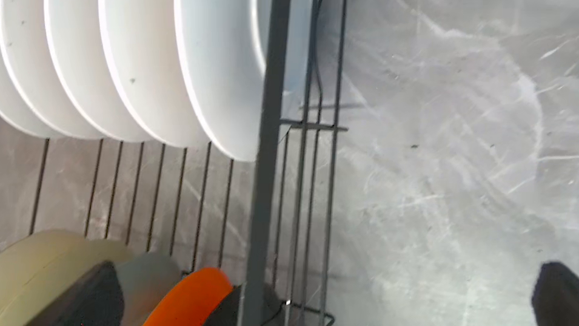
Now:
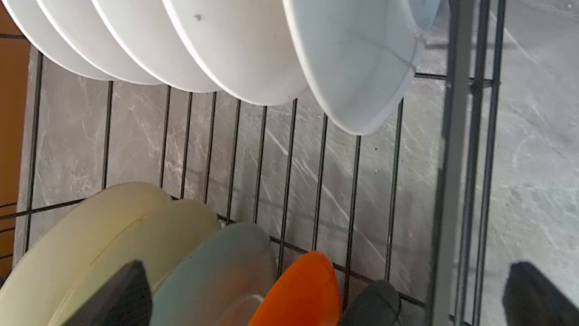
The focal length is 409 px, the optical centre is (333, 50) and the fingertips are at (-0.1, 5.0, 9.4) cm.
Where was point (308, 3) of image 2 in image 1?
[200, 75]
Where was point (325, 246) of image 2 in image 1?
[229, 274]
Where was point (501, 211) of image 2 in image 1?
[357, 228]
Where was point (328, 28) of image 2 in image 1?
[216, 91]
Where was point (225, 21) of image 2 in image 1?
[152, 84]
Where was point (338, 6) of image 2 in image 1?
[219, 72]
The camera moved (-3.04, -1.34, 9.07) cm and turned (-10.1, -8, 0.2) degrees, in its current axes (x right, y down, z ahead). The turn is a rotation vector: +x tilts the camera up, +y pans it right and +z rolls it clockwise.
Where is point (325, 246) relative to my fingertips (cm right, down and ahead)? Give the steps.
Match in image 1: (229, 274)
Lens distortion: small
Without the rotation = (229, 274) rotated by (10.1, 8, -0.2) degrees = (294, 184)
Parallax in y = 184 − 246 = -62 px
Pixels from centre = 184 − 50 = 134 px
Depth = (focal length × move down − pixels from centre × move ahead) / parallax = (409 × (-1.34) − 134 × 9.07) / (-62) = (-548.06 − 1215.38) / (-62) = -1763.44 / (-62) = 28.4 cm
Right of the camera ≈ -0.5 cm
Down from the camera ≈ 12.8 cm
From the fingertips = (right, down, depth) − fingertips = (-0.5, 12.8, 28.4) − (-0.1, 5.0, 9.4) = (-0.4, 7.8, 19.0) cm
Would closing now pinch that exact spot? no
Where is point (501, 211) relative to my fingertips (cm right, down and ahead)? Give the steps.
Match in image 1: (357, 228)
Lens distortion: small
Without the rotation = (357, 228) rotated by (10.1, 8, -0.2) degrees = (413, 150)
Parallax in x = 413 − 501 = -88 px
Pixels from centre = 413 − 333 = 80 px
Depth = (focal length × move right − pixels from centre × move ahead) / parallax = (409 × (-3.04) − 80 × 9.07) / (-88) = (-1243.36 − 725.6) / (-88) = -1968.96 / (-88) = 22.4 cm
Right of the camera ≈ 9.3 cm
Down from the camera ≈ 8.3 cm
From the fingertips = (right, down, depth) − fingertips = (9.3, 8.3, 22.4) − (-0.1, 5.0, 9.4) = (9.4, 3.3, 13.0) cm
Would closing now pinch that exact spot? no
